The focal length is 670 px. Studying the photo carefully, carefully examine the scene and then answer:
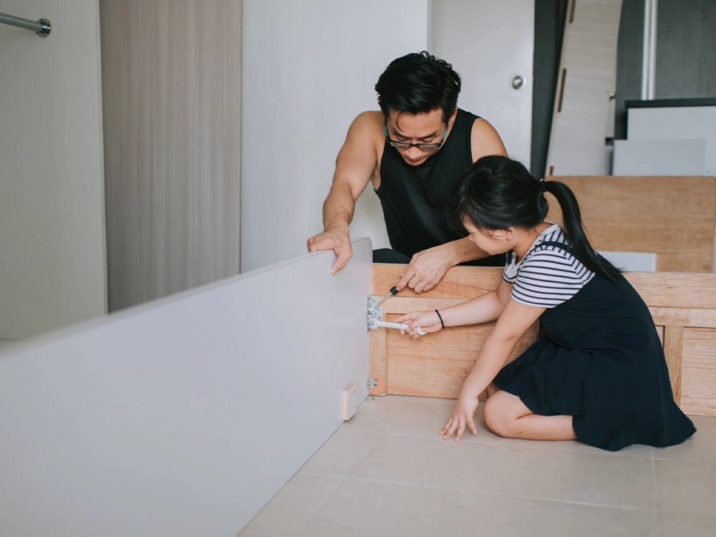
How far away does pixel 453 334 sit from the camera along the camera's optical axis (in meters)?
1.72

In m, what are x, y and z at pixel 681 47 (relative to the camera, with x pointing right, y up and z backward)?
(2.09, 1.42, -4.31)

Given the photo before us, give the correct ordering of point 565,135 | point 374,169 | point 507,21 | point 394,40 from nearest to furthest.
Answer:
point 374,169
point 394,40
point 507,21
point 565,135

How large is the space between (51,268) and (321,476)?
168 centimetres

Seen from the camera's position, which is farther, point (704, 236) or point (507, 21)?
point (507, 21)

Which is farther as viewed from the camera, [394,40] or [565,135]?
[565,135]

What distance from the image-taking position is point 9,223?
2525 mm

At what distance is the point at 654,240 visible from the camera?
2.57 m

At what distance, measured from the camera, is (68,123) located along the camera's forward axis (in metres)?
2.44

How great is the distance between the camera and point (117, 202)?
2611 millimetres

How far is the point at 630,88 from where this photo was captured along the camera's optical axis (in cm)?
435

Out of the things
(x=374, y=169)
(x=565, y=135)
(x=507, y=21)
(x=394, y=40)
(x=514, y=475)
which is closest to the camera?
(x=514, y=475)

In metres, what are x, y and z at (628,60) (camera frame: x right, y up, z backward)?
(1.76, 1.35, -4.35)

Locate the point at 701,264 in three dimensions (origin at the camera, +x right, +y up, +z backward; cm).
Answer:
(129, 1, -251)

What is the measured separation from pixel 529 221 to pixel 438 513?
0.65 m

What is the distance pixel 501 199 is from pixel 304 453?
66cm

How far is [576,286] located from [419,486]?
0.56 m

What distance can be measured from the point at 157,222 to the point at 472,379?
5.09 ft

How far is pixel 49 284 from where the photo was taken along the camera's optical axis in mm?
2512

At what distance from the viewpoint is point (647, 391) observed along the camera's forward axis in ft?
4.80

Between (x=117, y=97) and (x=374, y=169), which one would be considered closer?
(x=374, y=169)

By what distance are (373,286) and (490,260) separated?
18.3 inches

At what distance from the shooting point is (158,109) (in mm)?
2547
